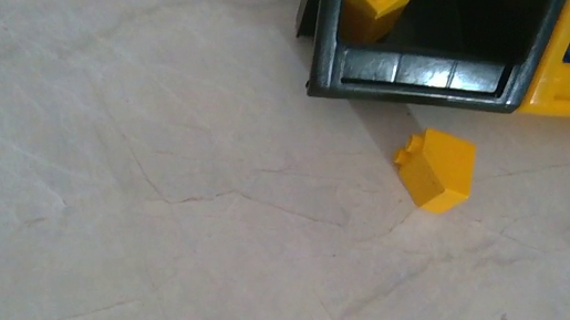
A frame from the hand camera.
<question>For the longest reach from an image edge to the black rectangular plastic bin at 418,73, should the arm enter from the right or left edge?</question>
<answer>Left.</answer>
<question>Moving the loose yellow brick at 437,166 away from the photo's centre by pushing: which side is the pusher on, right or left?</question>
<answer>Left.</answer>
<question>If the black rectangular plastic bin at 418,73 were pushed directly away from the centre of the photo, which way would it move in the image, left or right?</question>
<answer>Right.</answer>
